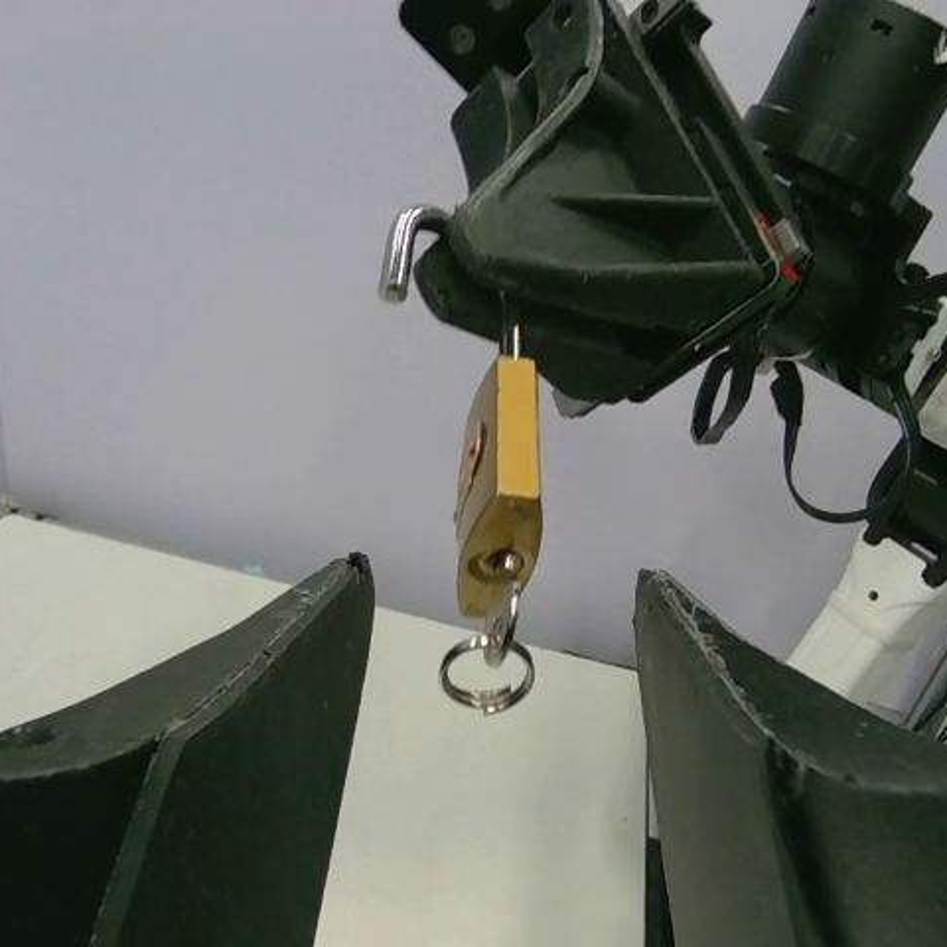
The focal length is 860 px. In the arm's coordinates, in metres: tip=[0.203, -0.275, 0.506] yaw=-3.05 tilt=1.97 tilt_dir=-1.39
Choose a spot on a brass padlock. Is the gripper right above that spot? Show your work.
Brass padlock: at (500, 482)
Going straight down, the gripper lands at: (498, 580)
Error right in the picture ≈ -0.005 m
Error up in the picture ≈ -0.008 m (as if seen from straight overhead; perspective puts the point's pixel above the landing spot)
Picture right, in the arm's axes = (cos(yaw), sin(yaw)) = (cos(-3.05), sin(-3.05)) = (-0.996, -0.091)
Picture up, in the arm's axes = (-sin(yaw), cos(yaw)) = (0.091, -0.996)
Move = error right * picture right + error up * picture up = -0.005 * (-0.996, -0.091) + (-0.008) * (0.091, -0.996) = (0.004, 0.008) m
Target = tip + move = (0.203, -0.275) + (0.004, 0.008) = (0.207, -0.267) m
Distance to move = sqrt(0.004^2 + 0.008^2) = 0.009 m
Lined up (within 0.02 m)? 0.009 < 0.02, so yes
